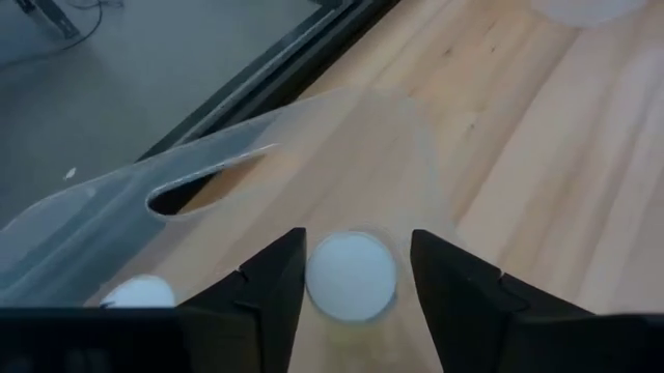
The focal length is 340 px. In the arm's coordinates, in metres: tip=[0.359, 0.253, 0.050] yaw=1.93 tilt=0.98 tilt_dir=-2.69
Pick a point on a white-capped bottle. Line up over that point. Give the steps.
White-capped bottle: pixel (353, 279)
Going straight down, the gripper lands at: (365, 248)
Offset right in the image ≈ -0.003 m
Offset up in the image ≈ -0.015 m
Image right, in the arm's axes = (cos(yaw), sin(yaw)) = (cos(1.93), sin(1.93)) = (-0.352, 0.936)
Image up, in the arm's axes = (-sin(yaw), cos(yaw)) = (-0.936, -0.352)
Move = offset right × image right + offset up × image up = -0.003 × (-0.352, 0.936) + (-0.015) × (-0.936, -0.352) = (0.015, 0.002) m
Goal = tip + move = (0.359, 0.253) + (0.015, 0.002) = (0.374, 0.255) m
Distance to move = √(0.015² + 0.002²) = 0.015 m
Already lined up (within 0.02 m)? 0.015 < 0.02, so yes
